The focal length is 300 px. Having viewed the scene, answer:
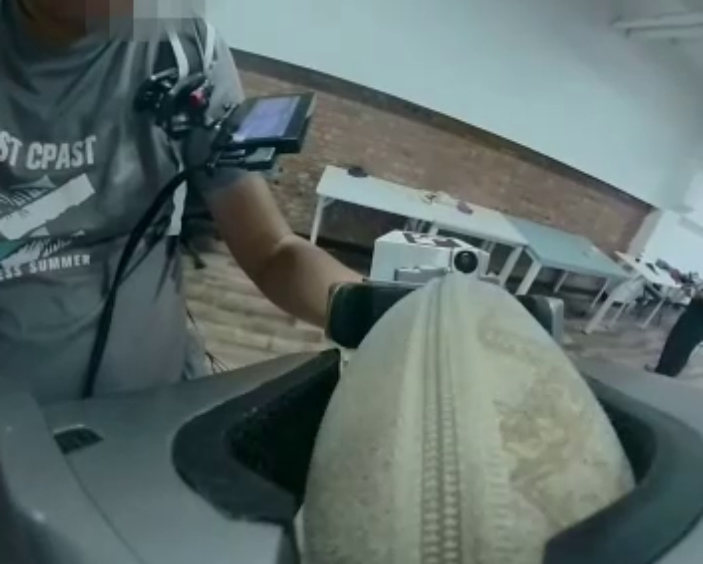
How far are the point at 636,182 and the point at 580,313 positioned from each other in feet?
5.93

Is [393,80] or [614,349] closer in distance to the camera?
[393,80]

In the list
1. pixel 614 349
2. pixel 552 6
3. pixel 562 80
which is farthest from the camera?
pixel 614 349

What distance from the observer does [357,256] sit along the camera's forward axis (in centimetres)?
307.4

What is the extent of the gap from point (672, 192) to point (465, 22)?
11.528 ft

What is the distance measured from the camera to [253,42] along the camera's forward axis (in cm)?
193.9

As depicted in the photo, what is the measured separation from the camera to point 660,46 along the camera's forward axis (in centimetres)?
135.3

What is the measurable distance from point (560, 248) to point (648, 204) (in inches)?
79.25

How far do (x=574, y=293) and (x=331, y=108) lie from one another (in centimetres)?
381.7

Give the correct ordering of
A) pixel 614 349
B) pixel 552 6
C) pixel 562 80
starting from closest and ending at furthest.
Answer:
pixel 552 6 < pixel 562 80 < pixel 614 349

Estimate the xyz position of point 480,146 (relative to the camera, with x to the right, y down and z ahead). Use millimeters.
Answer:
(1172, -1248, 2393)

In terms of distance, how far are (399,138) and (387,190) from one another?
491 mm

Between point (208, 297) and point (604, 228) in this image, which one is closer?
point (208, 297)

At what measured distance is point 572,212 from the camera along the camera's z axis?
2.76 meters

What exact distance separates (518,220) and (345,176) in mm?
1857

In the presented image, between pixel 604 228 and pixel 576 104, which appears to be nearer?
pixel 576 104

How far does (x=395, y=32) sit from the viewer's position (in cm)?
180.8

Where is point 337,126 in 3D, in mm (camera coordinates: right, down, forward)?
(-170, -1306, 2374)

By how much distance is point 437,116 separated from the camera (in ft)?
7.42

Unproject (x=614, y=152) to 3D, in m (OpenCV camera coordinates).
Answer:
(2.768, -1.294, 2.172)

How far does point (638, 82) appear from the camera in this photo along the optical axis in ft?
5.45

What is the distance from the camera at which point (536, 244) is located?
7.605 feet

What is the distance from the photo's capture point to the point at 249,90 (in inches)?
87.19
